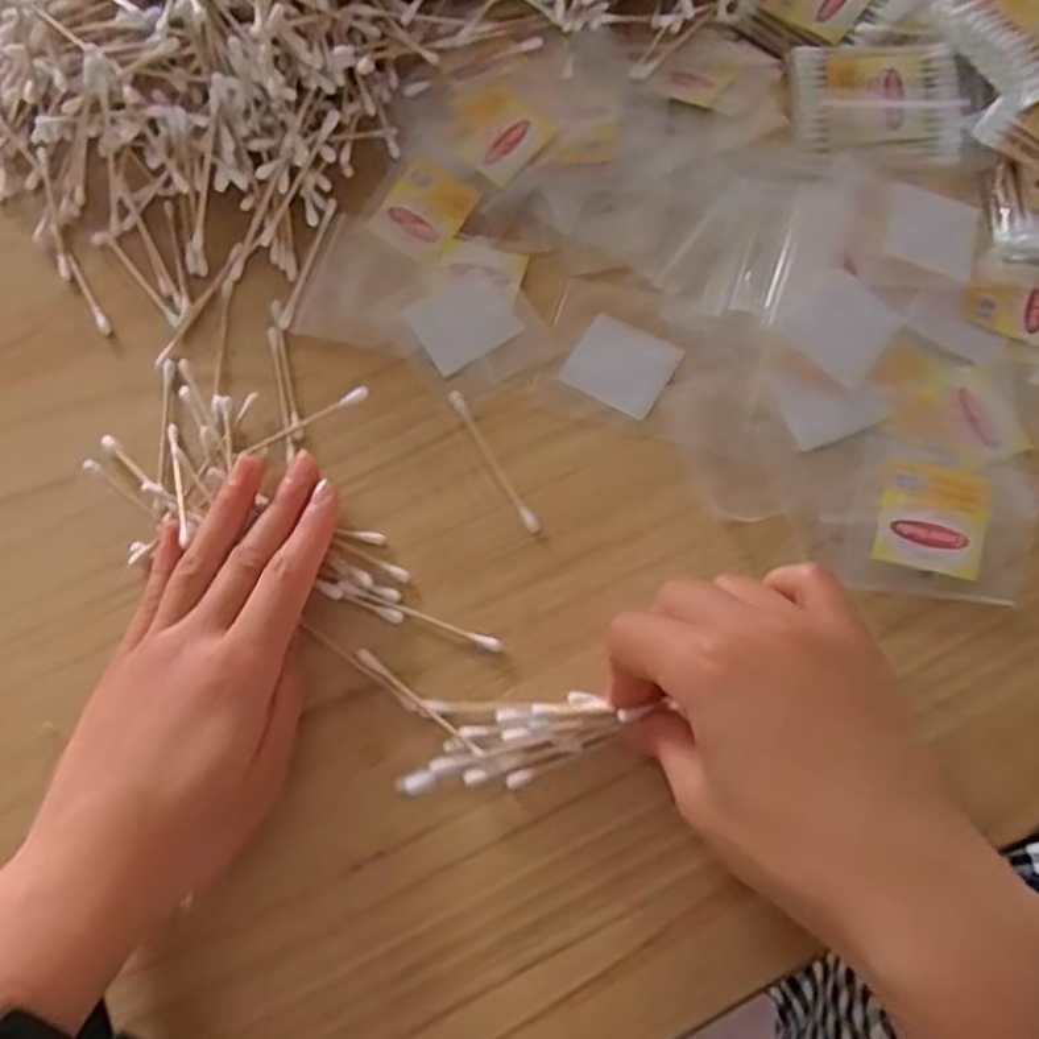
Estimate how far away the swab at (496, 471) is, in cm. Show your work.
Edges: (450, 391), (538, 535)
Real span: about 6.8 cm
Span in pixels = sqrt((538 - 450)^2 + (535 - 391)^2) = 169 px
Focal length: about 870 px
Depth = focal length * real span / span in pixels = 870 * 6.8 / 169 = 35.0 cm
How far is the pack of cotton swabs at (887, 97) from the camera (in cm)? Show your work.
Edges: (790, 104), (965, 104)
Real span: about 7.9 cm
Span in pixels = 965 - 790 = 175 px
Depth = focal length * real span / span in pixels = 870 * 7.9 / 175 = 39.3 cm
